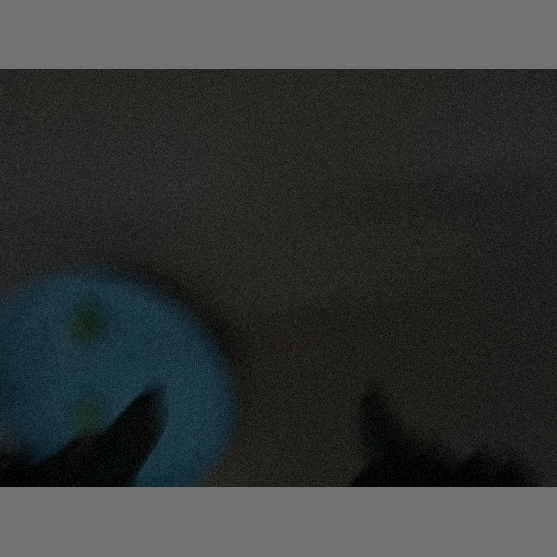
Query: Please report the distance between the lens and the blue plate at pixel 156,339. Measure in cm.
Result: 26.6 cm
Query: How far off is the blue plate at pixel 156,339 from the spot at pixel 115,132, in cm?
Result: 15.4 cm
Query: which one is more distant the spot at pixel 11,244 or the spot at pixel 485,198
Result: the spot at pixel 11,244
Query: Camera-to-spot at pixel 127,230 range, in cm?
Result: 24.9 cm
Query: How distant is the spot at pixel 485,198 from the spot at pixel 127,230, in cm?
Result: 25.2 cm
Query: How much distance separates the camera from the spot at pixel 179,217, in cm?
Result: 24.3 cm
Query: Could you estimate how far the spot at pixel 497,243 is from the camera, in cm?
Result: 22.9 cm
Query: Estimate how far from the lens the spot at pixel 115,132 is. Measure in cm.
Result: 23.1 cm
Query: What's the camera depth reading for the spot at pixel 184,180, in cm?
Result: 23.6 cm
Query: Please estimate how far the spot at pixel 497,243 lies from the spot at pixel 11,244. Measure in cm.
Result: 35.9 cm
